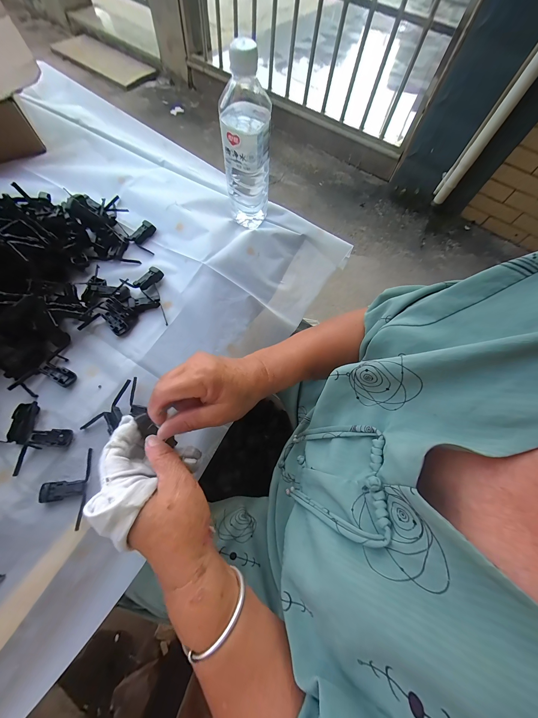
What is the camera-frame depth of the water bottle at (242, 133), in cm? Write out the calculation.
Edge pixels: (245, 36), (244, 227)
Actual size across the view ≈ 28.3 cm
Size in the image = √((245 − 244)² + (227 − 36)²) = 191 px
Focal length ≈ 250 px
Distance = focal length × actual size ÷ size in the image = 250 × 28.3 ÷ 191 = 37.0 cm
